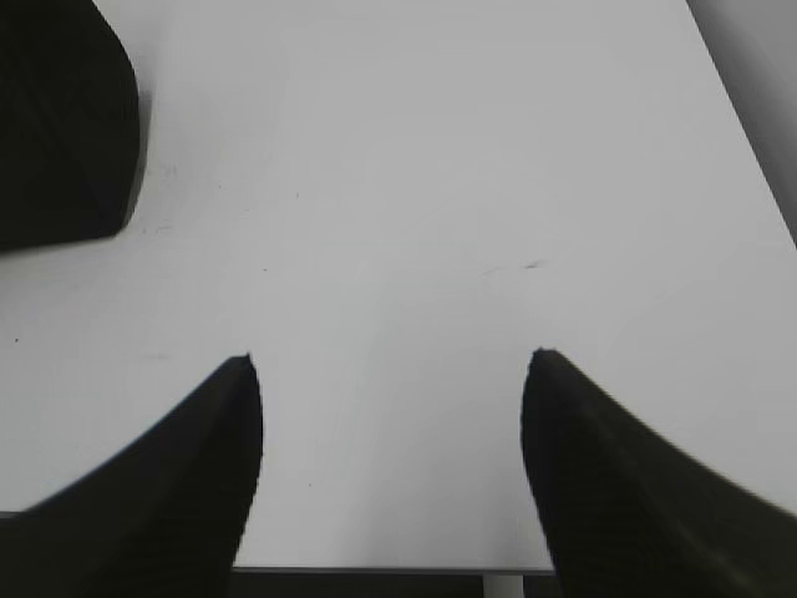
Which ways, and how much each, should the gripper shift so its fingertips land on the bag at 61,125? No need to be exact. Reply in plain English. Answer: The bag at 61,125 is 7 inches left, 0 inches up and 10 inches forward.
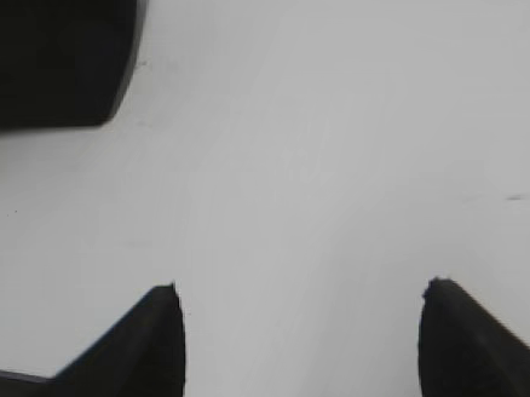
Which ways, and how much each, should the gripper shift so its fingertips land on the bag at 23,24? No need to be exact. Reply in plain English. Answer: The bag at 23,24 is 6 inches left, 1 inch up and 11 inches forward.
